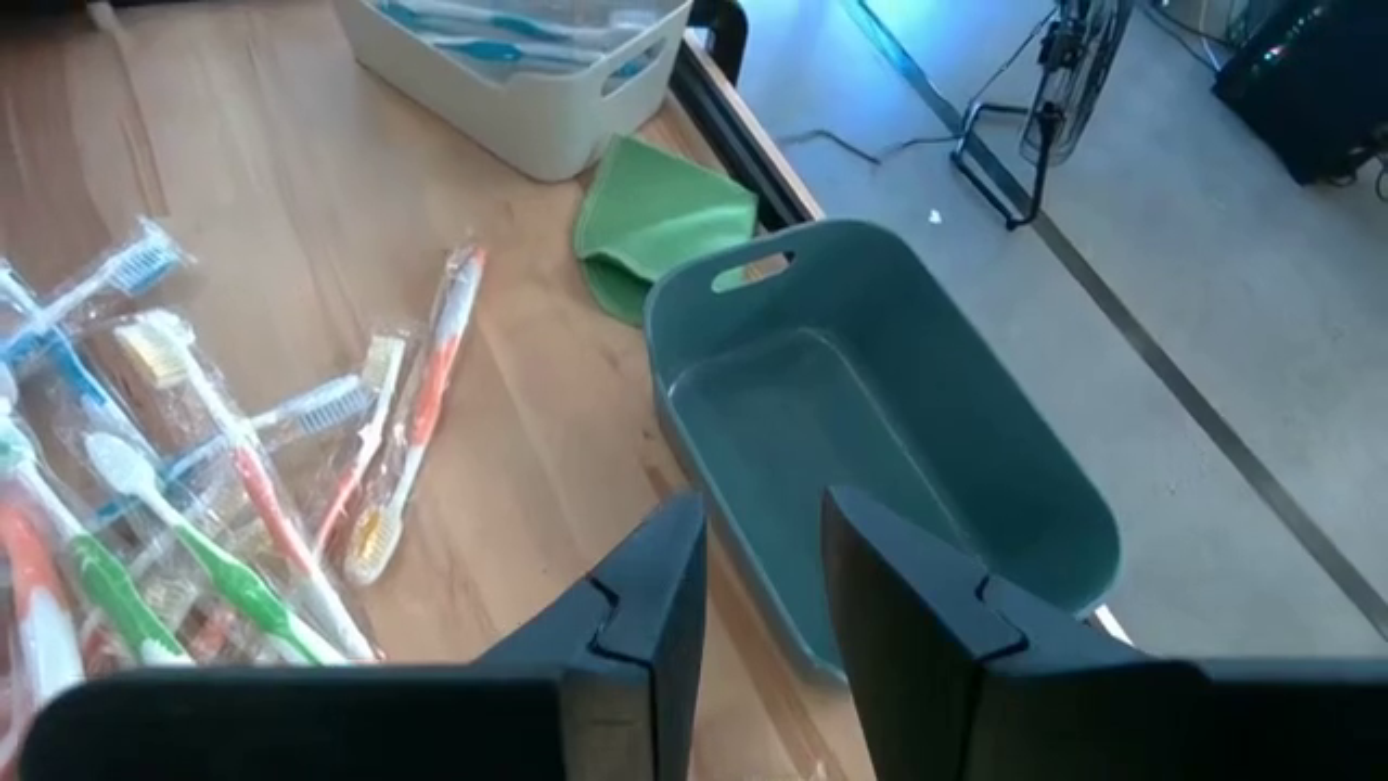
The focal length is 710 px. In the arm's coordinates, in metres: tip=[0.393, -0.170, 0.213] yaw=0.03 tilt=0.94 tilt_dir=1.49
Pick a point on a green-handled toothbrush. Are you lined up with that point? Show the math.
Green-handled toothbrush: pixel (122, 467)
Going straight down, the gripper lands at: (653, 716)
Error right in the picture ≈ -0.211 m
Error up in the picture ≈ 0.074 m
Picture right, in the arm's axes = (cos(yaw), sin(yaw)) = (cos(0.03), sin(0.03)) = (1.000, 0.030)
Picture up, in the arm's axes = (-sin(yaw), cos(yaw)) = (-0.030, 1.000)
Move = error right × picture right + error up × picture up = -0.211 × (1.000, 0.030) + 0.074 × (-0.030, 1.000) = (-0.213, 0.068) m
Goal = tip + move = (0.393, -0.170) + (-0.213, 0.068) = (0.180, -0.102) m
Length of the move = √((-0.213)² + 0.068²) = 0.224 m
Lined up (within 0.02 m)? 0.224 ≥ 0.02, so no
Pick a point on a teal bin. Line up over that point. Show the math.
Teal bin: pixel (831, 380)
Going straight down, the gripper lands at: (653, 716)
Error right in the picture ≈ 0.090 m
Error up in the picture ≈ 0.171 m
Picture right, in the arm's axes = (cos(yaw), sin(yaw)) = (cos(0.03), sin(0.03)) = (1.000, 0.030)
Picture up, in the arm's axes = (-sin(yaw), cos(yaw)) = (-0.030, 1.000)
Move = error right × picture right + error up × picture up = 0.090 × (1.000, 0.030) + 0.171 × (-0.030, 1.000) = (0.085, 0.174) m
Goal = tip + move = (0.393, -0.170) + (0.085, 0.174) = (0.478, 0.004) m
Length of the move = √(0.085² + 0.174²) = 0.194 m
Already lined up (within 0.02 m)? 0.194 ≥ 0.02, so no
